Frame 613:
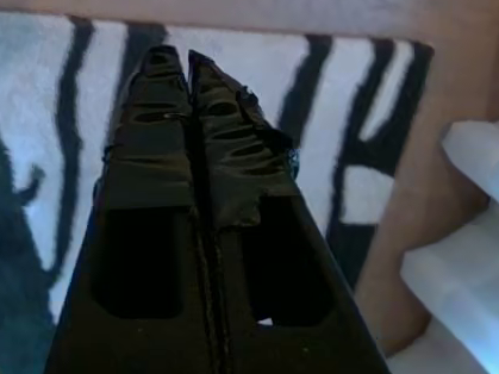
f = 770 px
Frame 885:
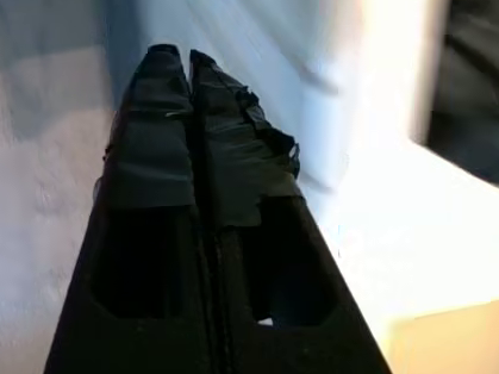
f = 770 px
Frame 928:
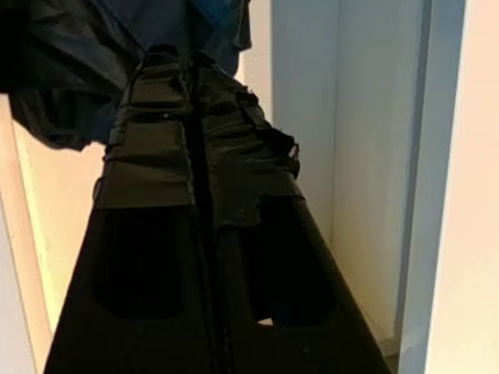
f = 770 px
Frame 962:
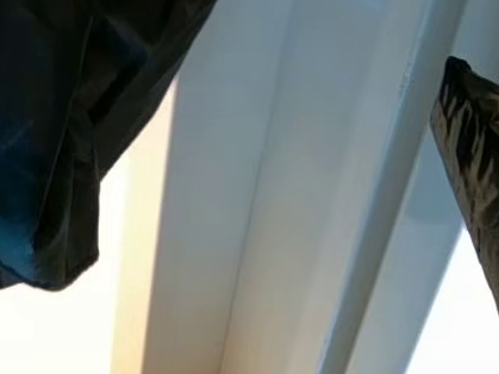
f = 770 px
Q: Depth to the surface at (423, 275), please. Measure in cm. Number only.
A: 17.4
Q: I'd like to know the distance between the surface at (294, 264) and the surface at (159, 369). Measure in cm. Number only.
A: 10.8
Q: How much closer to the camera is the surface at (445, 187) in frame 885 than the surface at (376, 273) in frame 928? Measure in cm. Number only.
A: 8.9
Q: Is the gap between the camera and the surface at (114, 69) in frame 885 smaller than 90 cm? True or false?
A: True
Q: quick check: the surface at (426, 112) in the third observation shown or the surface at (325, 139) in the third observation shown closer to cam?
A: surface at (426, 112) in the third observation shown
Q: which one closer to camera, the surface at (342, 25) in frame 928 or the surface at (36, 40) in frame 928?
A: surface at (36, 40) in frame 928
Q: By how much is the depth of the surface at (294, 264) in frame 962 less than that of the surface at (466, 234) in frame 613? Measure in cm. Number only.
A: 72.8
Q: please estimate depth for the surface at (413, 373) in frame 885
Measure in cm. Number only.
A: 36.7
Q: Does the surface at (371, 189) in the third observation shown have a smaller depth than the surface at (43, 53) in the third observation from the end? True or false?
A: True
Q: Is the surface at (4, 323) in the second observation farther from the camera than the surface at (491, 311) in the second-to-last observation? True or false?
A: True
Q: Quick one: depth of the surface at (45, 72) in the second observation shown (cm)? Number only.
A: 56.9
